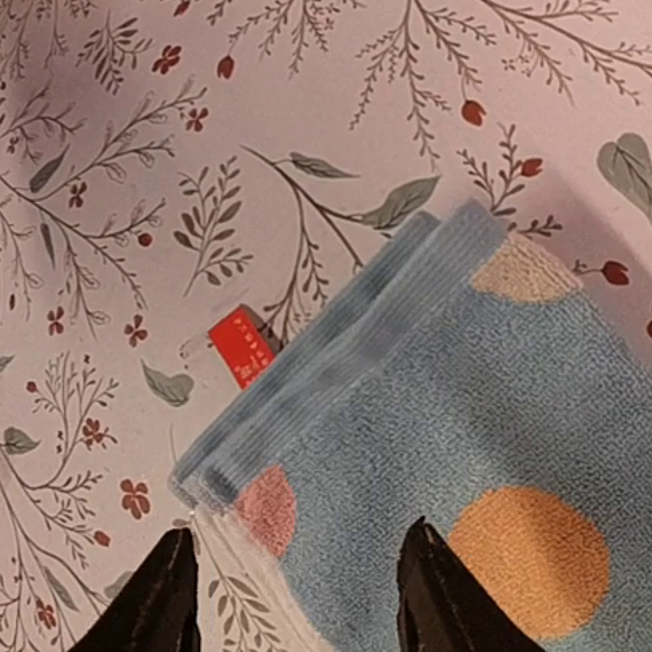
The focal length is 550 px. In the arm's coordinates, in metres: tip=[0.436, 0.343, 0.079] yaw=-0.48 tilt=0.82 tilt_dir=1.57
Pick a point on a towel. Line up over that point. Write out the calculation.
Towel: pixel (460, 391)
Where the gripper would land: (387, 504)
Gap right in the image ≈ 0.022 m
Gap up in the image ≈ 0.031 m
Image right, in the arm's axes = (cos(yaw), sin(yaw)) = (cos(-0.48), sin(-0.48)) = (0.887, -0.462)
Image up, in the arm's axes = (-sin(yaw), cos(yaw)) = (0.462, 0.887)
Move = gap right × image right + gap up × image up = 0.022 × (0.887, -0.462) + 0.031 × (0.462, 0.887) = (0.034, 0.017) m
Goal = tip + move = (0.436, 0.343) + (0.034, 0.017) = (0.470, 0.360) m
Length of the move = √(0.034² + 0.017²) = 0.038 m
Lined up before the move (within 0.02 m)? 0.038 ≥ 0.02, so no
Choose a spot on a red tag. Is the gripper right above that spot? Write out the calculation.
Red tag: pixel (236, 338)
Where the gripper would land: (387, 504)
Gap right in the image ≈ -0.055 m
Gap up in the image ≈ 0.053 m
Image right, in the arm's axes = (cos(yaw), sin(yaw)) = (cos(-0.48), sin(-0.48)) = (0.887, -0.462)
Image up, in the arm's axes = (-sin(yaw), cos(yaw)) = (0.462, 0.887)
Move = gap right × image right + gap up × image up = -0.055 × (0.887, -0.462) + 0.053 × (0.462, 0.887) = (-0.024, 0.072) m
Goal = tip + move = (0.436, 0.343) + (-0.024, 0.072) = (0.412, 0.415) m
Length of the move = √((-0.024)² + 0.072²) = 0.076 m
Lined up (within 0.02 m)? 0.076 ≥ 0.02, so no
